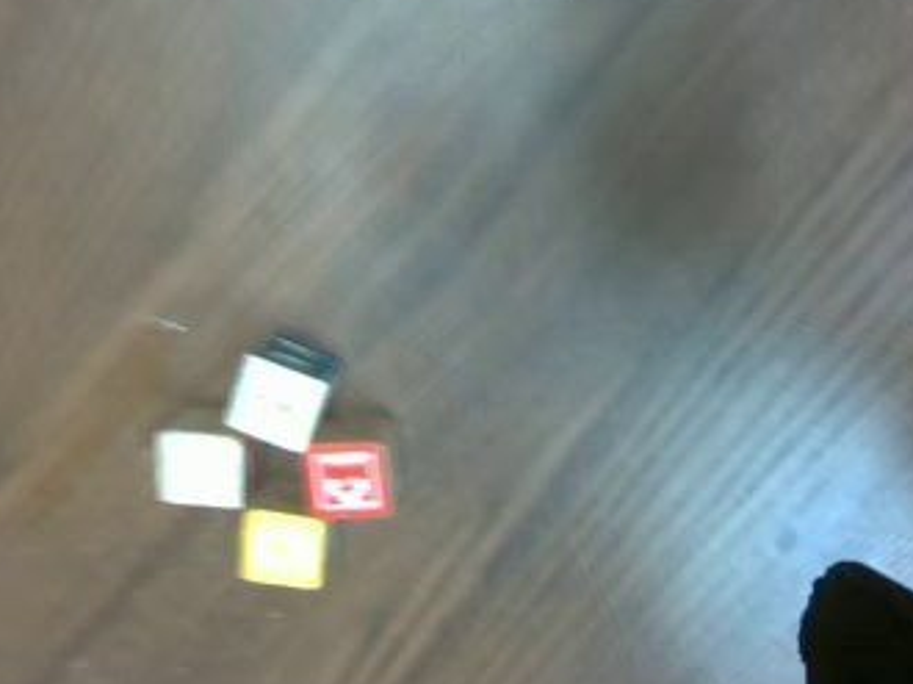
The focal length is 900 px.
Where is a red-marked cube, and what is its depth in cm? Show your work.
Pixel: (347, 463)
Endpoints: (308, 481), (391, 481)
Size in pixels = 391 - 308 = 83 px
Real size ≈ 3.1 cm
Distance = focal length * real size / size in pixels = 900 * 3.1 / 83 = 33.6 cm
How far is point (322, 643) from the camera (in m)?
0.38
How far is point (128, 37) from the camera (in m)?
0.33
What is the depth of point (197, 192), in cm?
34.2
